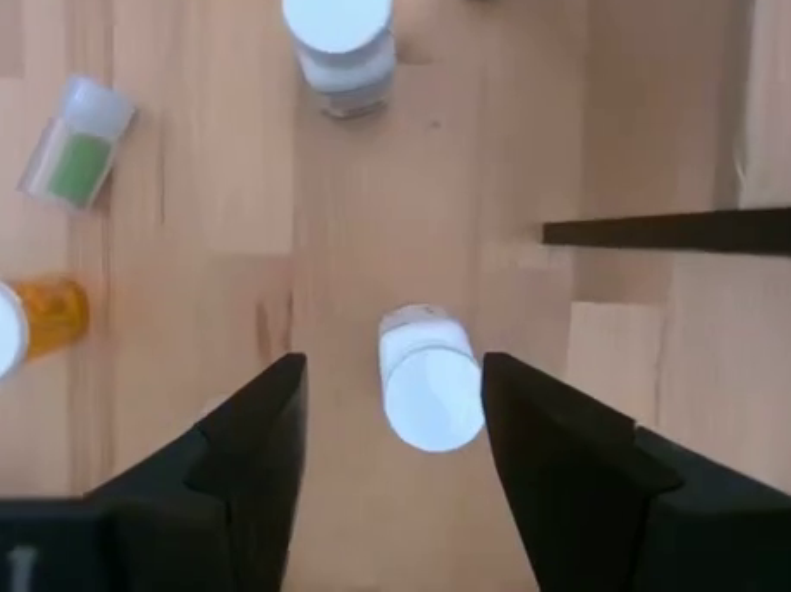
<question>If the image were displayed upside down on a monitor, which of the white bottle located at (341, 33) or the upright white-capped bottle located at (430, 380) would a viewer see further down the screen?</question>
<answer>the white bottle</answer>
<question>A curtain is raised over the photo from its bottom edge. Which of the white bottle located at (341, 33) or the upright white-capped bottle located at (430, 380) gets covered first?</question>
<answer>the upright white-capped bottle</answer>
